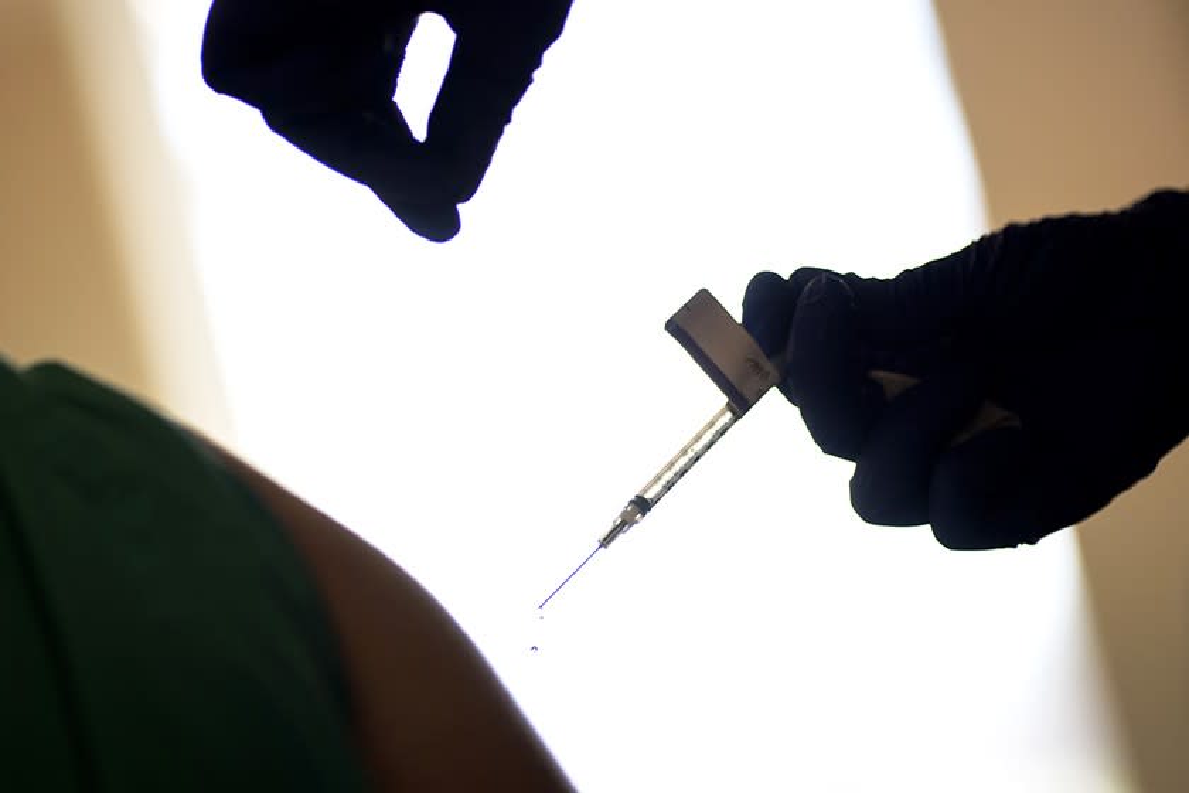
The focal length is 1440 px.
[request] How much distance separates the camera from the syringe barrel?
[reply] about 411 mm
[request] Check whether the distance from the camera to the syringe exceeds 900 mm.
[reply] no
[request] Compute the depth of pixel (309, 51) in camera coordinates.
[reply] about 362 mm
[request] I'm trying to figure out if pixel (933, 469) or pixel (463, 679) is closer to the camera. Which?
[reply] pixel (463, 679)
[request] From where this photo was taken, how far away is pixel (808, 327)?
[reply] about 379 mm
